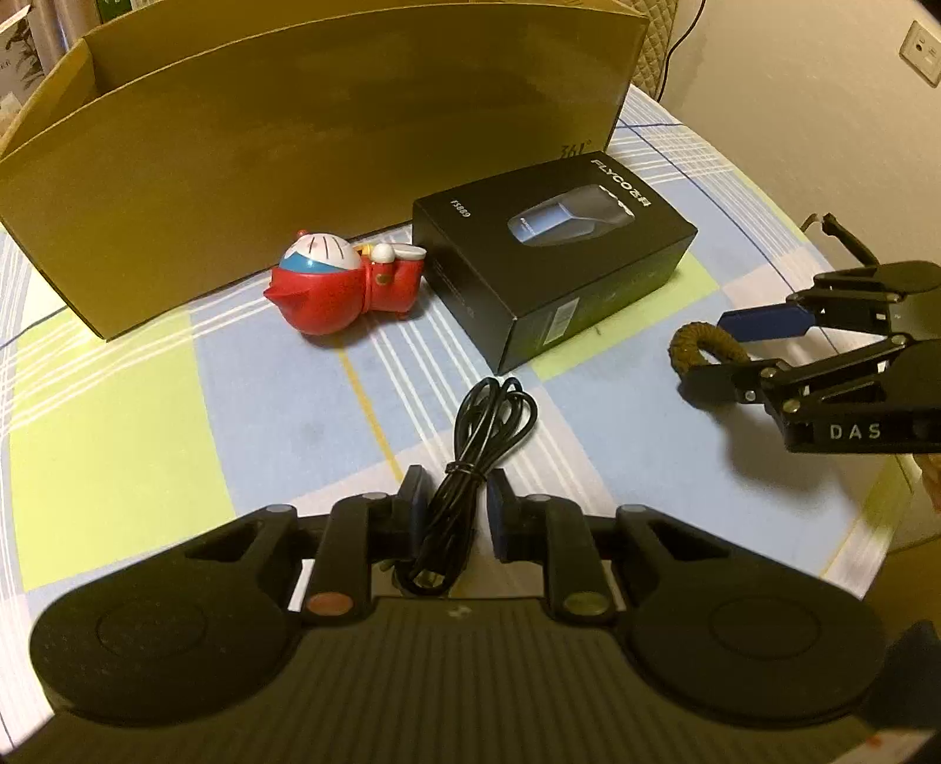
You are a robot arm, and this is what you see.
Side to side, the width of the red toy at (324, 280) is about 4 cm.
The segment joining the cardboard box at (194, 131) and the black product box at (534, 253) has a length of 15 cm.
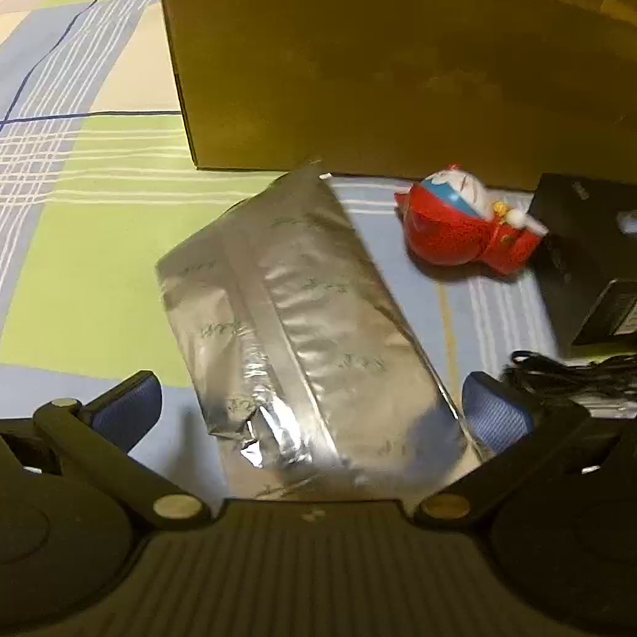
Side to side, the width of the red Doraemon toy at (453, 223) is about 4 cm.
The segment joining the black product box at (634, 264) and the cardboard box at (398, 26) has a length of 14 cm.
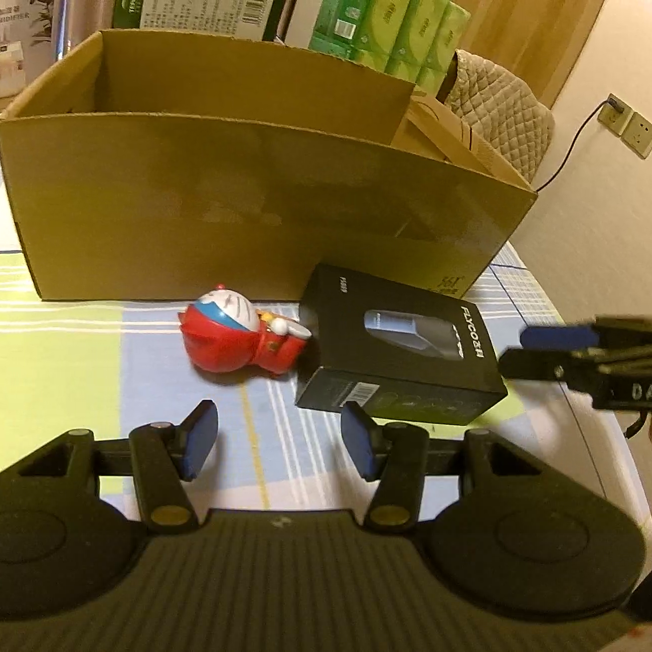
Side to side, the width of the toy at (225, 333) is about 4 cm.
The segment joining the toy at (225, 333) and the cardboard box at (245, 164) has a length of 8 cm.
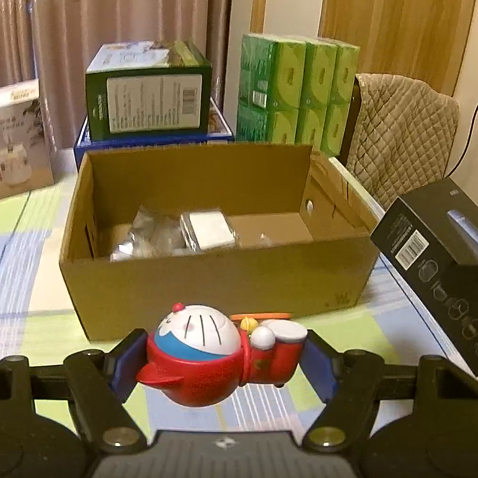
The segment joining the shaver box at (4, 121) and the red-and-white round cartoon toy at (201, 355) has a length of 55 cm.
